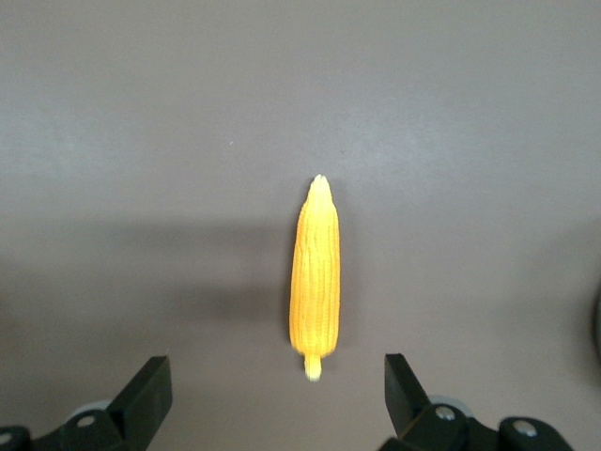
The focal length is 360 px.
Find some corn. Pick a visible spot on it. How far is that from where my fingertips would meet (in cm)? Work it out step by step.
Where the fingertips would meet: pixel (278, 359), depth ≈ 16.4 cm
Corn: pixel (316, 268), depth ≈ 33.6 cm
Ahead = object depth - fingertip depth = 33.6 - 16.4 = 17.2 cm
Right of the fingertips ≈ 2.4 cm
Down from the fingertips ≈ -2.2 cm
Distance = sqrt(ahead^2 + right^2 + down^2) = sqrt(17.2^2 + 2.4^2 + (-2.2)^2) = 17.5 cm
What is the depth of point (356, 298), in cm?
38.4
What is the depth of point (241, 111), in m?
0.368
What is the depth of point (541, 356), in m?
0.385
